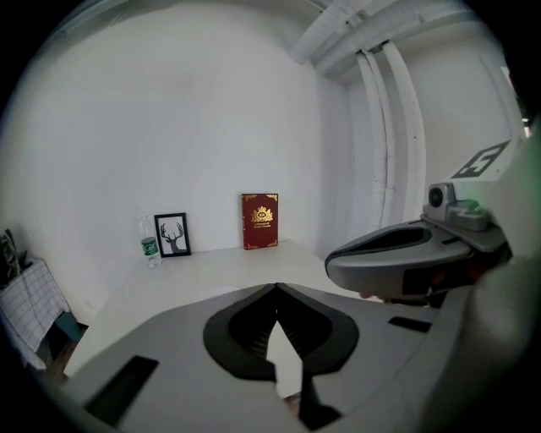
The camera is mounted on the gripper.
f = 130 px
**Question:** Is the surface at [318, 194] nearer to the camera than the surface at [213, 206], or the other way round?
**Answer:** the surface at [213, 206]

**Question:** Relative to the surface at [307, 271], how far back does the surface at [246, 183] sit? Answer in centimetres.
**Answer:** 15.9 cm

**Question:** What's the camera's distance to the surface at [214, 282]? Answer in centimetres.
**Answer:** 36.1 cm

**Question:** what is distance of the surface at [254, 150] to the camera
Answer in centimetres.
**Answer:** 57.5 cm

**Question:** Tell me how far it is between the surface at [254, 150] and the surface at [307, 271]. Answer in centimetres.
**Answer:** 58.1 cm

